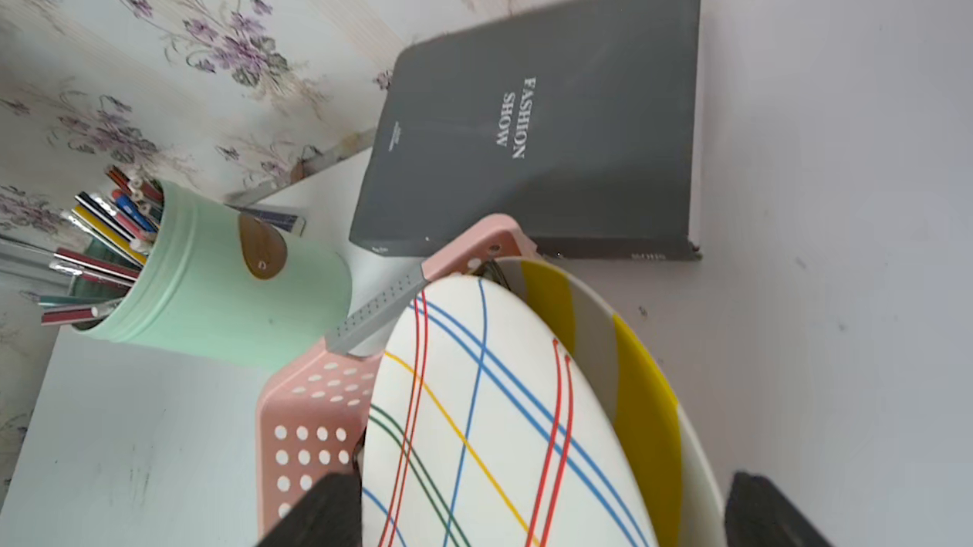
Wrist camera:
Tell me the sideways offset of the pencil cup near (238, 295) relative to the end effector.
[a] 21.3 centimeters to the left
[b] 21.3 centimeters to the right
a

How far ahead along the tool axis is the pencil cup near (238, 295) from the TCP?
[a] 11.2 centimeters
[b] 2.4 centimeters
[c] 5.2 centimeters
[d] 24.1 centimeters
d

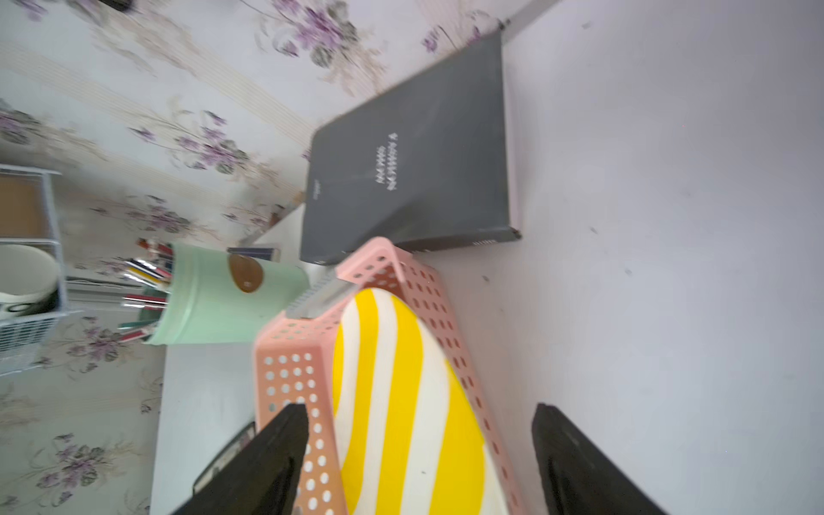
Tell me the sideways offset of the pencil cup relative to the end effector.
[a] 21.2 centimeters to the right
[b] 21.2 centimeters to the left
b

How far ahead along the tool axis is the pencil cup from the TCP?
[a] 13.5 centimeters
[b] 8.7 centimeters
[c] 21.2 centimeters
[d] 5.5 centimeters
c

